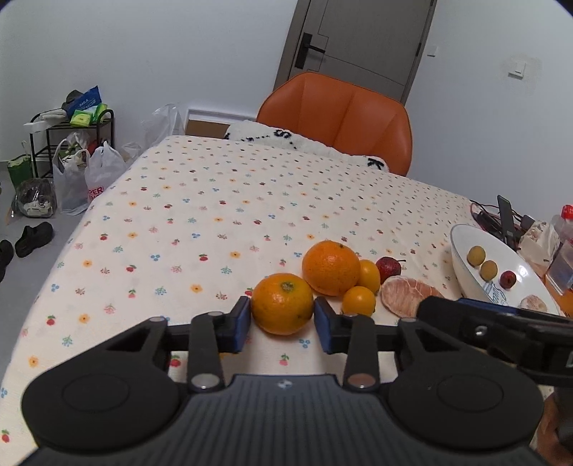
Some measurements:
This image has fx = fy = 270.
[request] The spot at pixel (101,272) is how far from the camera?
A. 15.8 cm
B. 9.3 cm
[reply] A. 15.8 cm
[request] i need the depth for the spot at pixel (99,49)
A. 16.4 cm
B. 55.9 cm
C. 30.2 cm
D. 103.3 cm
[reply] D. 103.3 cm
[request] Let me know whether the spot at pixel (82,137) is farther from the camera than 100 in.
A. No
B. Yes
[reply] A. No
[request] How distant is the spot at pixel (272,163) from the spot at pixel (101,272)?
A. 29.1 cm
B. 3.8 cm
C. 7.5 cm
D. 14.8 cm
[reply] A. 29.1 cm
